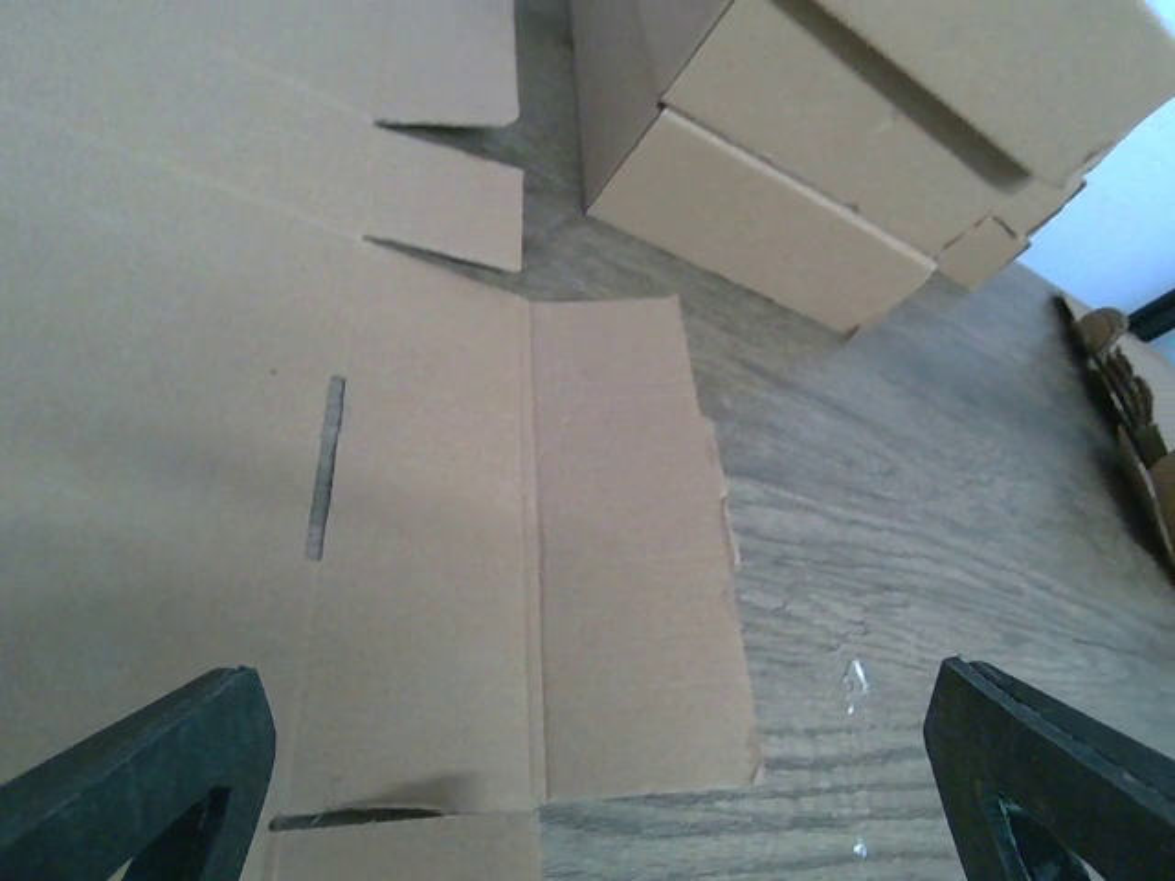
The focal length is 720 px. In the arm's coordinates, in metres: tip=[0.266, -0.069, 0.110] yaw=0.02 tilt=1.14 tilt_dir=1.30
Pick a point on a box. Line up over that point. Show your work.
Box: at (507, 637)
Going straight down, the gripper lands at: (380, 811)
Error right in the image ≈ 0.030 m
Error up in the image ≈ 0.047 m
Image right, in the arm's axes = (cos(yaw), sin(yaw)) = (cos(0.02), sin(0.02)) = (1.000, 0.020)
Image up, in the arm's axes = (-sin(yaw), cos(yaw)) = (-0.020, 1.000)
Move = error right × image right + error up × image up = 0.030 × (1.000, 0.020) + 0.047 × (-0.020, 1.000) = (0.029, 0.048) m
Target = tip + move = (0.266, -0.069) + (0.029, 0.048) = (0.295, -0.021) m
Length of the move = √(0.029² + 0.048²) = 0.056 m
Lined up already (within 0.02 m)? 0.056 ≥ 0.02, so no
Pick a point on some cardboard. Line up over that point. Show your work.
Cardboard: at (691, 193)
Going straight down, the gripper lands at: (380, 811)
Error right in the image ≈ 0.091 m
Error up in the image ≈ 0.256 m
Image right, in the arm's axes = (cos(yaw), sin(yaw)) = (cos(0.02), sin(0.02)) = (1.000, 0.020)
Image up, in the arm's axes = (-sin(yaw), cos(yaw)) = (-0.020, 1.000)
Move = error right × image right + error up × image up = 0.091 × (1.000, 0.020) + 0.256 × (-0.020, 1.000) = (0.086, 0.258) m
Target = tip + move = (0.266, -0.069) + (0.086, 0.258) = (0.352, 0.189) m
Length of the move = √(0.086² + 0.258²) = 0.272 m
Lined up already (within 0.02 m)? 0.272 ≥ 0.02, so no
